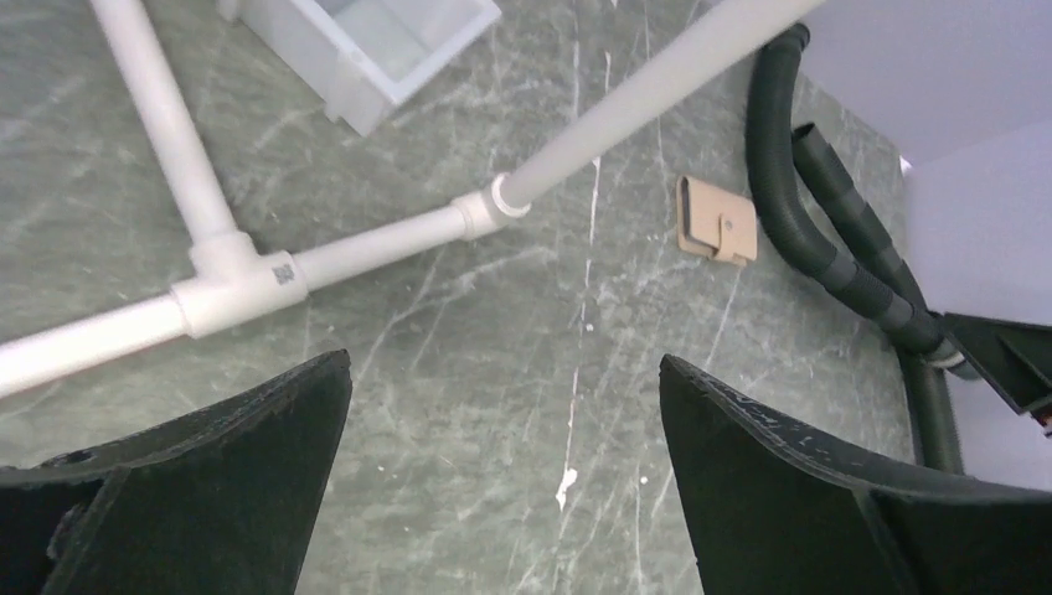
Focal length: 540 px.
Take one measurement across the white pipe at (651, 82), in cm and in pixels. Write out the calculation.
True span ≈ 2.4 cm
Opposite edges: (642, 68), (669, 108)
Apparent span = √((669 − 642)² + (108 − 68)²) = 48 px
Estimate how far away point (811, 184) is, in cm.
68.6
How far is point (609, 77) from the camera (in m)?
0.539
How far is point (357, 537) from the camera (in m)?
0.342
